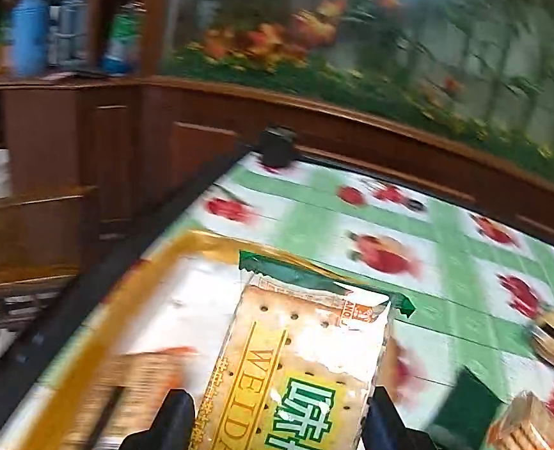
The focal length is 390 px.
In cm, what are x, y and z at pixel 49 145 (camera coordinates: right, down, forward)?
(-85.0, -33.4, 130.2)

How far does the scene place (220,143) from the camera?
1363 millimetres

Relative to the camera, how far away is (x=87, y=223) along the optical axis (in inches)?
35.14

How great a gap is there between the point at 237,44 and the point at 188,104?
268 mm

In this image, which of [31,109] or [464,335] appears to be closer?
[464,335]

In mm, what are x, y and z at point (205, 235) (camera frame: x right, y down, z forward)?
(-62, 9, 339)

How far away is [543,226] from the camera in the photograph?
1.245 metres

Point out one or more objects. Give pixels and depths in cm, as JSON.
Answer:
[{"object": "green cracker pack", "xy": [289, 432], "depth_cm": 9.8}, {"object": "yellow tray", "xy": [167, 265], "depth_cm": 30.3}]

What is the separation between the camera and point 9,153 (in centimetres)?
135.4

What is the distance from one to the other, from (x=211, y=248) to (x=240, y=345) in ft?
0.742

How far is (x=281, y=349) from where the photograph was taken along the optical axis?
11.4cm

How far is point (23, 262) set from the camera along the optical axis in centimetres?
72.5

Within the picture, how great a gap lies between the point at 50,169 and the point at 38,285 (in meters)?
0.842

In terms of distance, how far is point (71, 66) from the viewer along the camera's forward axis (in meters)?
1.299

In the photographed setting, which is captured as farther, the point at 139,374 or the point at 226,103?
the point at 226,103

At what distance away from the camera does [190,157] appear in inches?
55.24

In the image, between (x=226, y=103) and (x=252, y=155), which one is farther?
(x=226, y=103)

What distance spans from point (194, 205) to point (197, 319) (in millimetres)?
184
